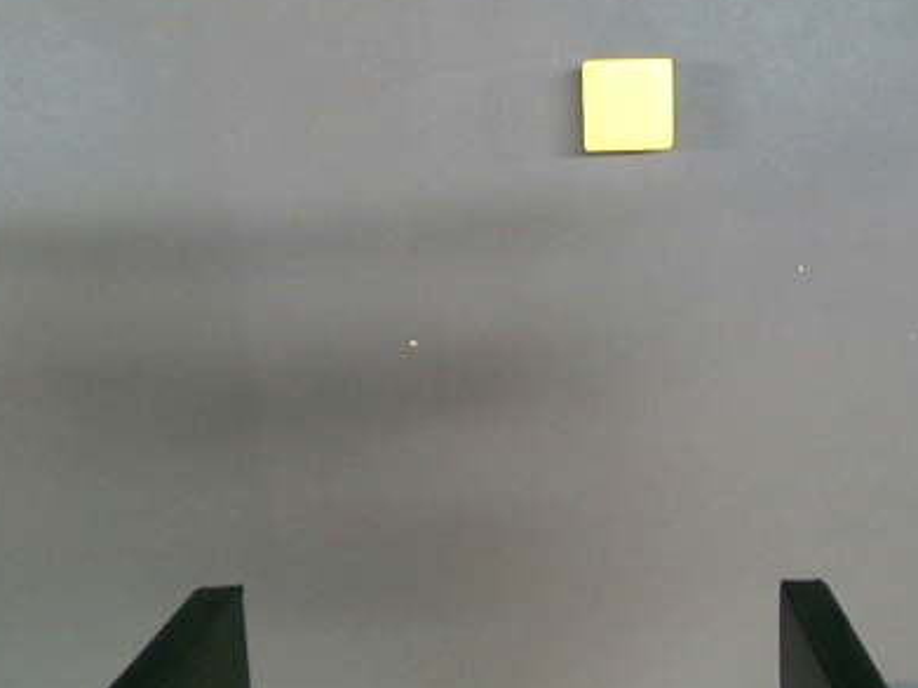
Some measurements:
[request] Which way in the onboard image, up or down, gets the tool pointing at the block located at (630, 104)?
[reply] up
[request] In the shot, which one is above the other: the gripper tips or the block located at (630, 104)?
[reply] the block located at (630, 104)
